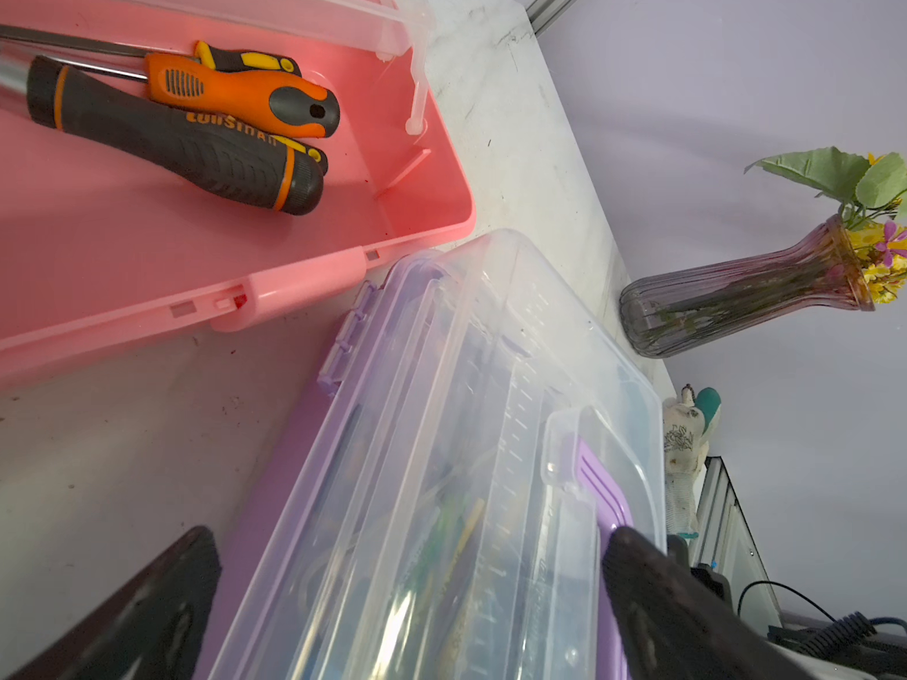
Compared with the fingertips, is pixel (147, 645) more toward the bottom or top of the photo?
bottom

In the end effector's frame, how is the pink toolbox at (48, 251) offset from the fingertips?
14.8 cm to the left, 4.3 cm up, 8.9 cm forward

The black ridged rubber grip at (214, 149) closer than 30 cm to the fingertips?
yes

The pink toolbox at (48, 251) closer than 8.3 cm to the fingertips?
no

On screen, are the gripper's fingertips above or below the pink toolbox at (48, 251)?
below

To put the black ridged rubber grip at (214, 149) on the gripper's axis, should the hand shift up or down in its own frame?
up

